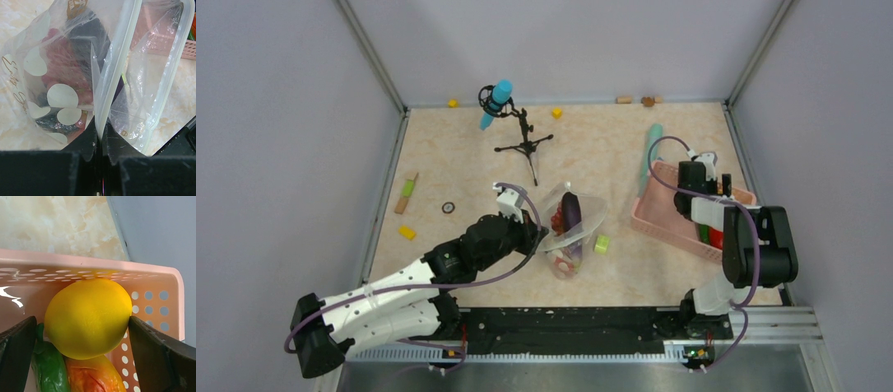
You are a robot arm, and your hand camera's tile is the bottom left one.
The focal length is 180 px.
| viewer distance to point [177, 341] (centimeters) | 9.4 |
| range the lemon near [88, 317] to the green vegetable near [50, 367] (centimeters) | 5.3 |
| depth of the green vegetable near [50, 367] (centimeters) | 13.5 |
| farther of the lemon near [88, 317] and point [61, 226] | point [61, 226] |
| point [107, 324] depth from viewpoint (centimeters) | 12.7 |
